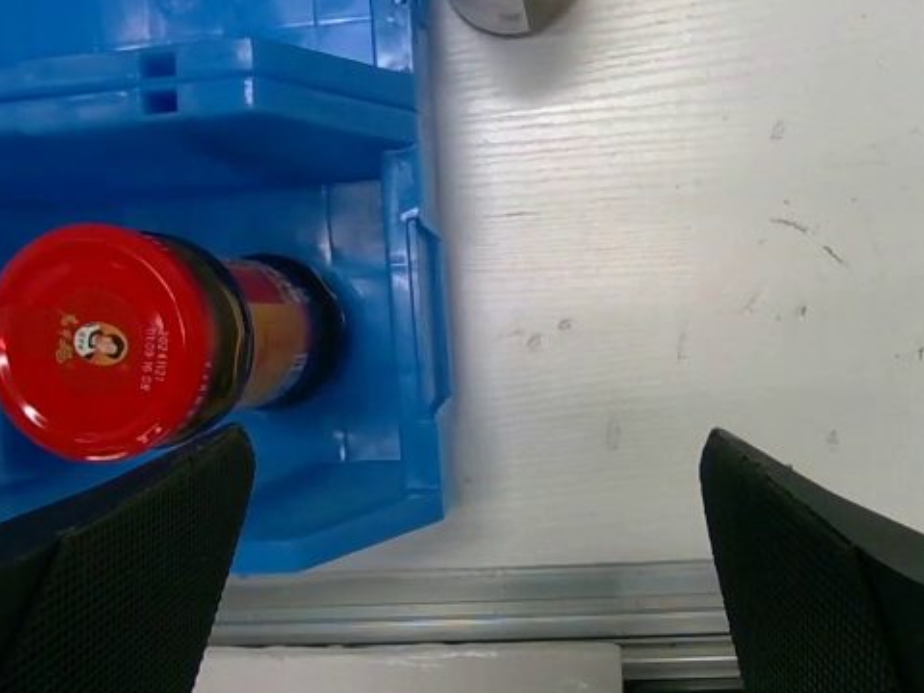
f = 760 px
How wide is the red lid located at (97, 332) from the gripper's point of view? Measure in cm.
6.5 cm
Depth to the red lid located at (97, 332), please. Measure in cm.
20.2 cm
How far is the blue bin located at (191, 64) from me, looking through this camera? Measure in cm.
22.3 cm
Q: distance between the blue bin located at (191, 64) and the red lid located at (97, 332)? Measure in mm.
85 mm
